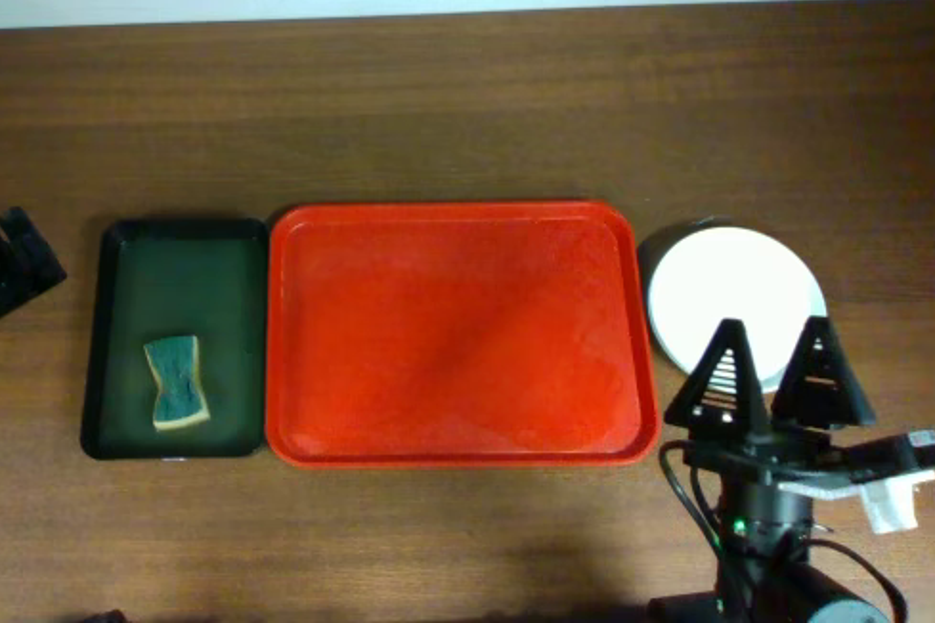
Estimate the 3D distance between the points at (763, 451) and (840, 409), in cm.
10.0
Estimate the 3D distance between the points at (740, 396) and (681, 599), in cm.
25.1
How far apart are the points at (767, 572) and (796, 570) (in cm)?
1.8
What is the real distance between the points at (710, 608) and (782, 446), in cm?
21.7
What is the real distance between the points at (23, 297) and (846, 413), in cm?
58.7
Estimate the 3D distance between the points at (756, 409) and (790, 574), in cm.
10.3
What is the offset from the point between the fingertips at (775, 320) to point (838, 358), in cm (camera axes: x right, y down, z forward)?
4.9, 2.7, 1.0
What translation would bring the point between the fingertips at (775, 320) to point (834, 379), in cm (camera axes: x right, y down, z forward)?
4.7, 4.2, 1.3
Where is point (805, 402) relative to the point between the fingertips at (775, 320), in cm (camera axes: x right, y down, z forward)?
3.7, 6.0, 3.1
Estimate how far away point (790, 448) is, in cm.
55.2
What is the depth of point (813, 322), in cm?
61.8
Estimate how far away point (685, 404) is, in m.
0.58
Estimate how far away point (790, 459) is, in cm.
55.3
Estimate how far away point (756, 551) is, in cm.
58.3
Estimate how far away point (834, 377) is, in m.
0.61
